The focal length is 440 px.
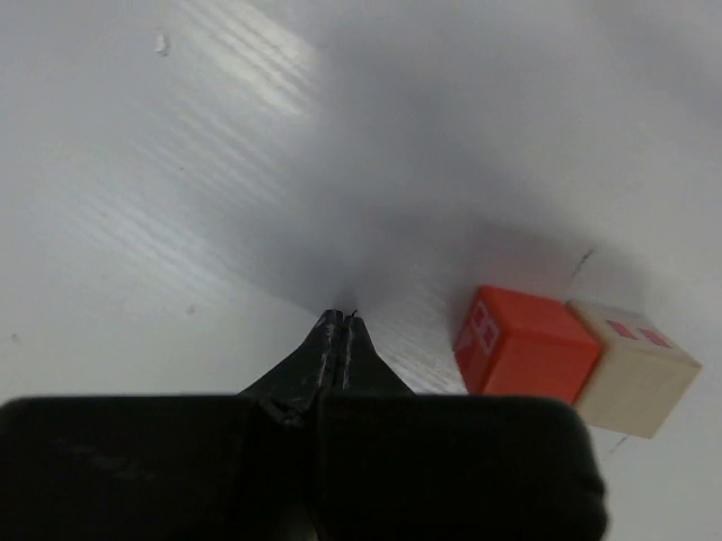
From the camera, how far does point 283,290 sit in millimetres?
147

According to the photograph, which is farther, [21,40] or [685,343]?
[685,343]

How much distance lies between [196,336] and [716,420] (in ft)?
0.660

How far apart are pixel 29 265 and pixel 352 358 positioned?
0.116 metres

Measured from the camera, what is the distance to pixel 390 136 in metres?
0.128

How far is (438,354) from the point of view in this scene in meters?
0.158

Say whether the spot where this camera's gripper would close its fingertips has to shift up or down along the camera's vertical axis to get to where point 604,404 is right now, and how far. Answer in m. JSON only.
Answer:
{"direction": "down", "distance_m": 0.022}

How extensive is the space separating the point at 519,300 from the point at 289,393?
0.292 ft

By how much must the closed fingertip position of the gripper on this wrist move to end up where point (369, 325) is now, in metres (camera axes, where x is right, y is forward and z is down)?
(0.009, 0.004, 0.001)

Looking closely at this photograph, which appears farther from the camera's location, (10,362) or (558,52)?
(10,362)

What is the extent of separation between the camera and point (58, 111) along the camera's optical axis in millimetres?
124

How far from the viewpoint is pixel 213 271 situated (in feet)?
0.474

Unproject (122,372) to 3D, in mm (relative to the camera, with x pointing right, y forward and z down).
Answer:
(-87, 160, 36)

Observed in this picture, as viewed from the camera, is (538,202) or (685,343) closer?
(538,202)

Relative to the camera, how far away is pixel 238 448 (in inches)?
1.49

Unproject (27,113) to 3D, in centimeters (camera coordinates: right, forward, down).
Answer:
(-9.5, 12.4, -4.6)

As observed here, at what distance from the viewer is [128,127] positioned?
4.98 inches

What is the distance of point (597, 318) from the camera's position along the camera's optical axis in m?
0.140

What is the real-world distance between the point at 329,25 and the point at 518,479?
120 mm

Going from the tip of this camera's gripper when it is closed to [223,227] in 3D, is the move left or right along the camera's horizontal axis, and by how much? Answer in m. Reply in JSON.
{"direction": "left", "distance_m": 0.037}

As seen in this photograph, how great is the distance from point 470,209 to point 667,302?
0.079 m

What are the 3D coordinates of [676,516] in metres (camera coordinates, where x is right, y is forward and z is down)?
(0.139, 0.194, 0.107)

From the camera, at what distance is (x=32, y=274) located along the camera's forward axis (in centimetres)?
14.4

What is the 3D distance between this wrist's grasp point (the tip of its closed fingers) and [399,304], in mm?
20
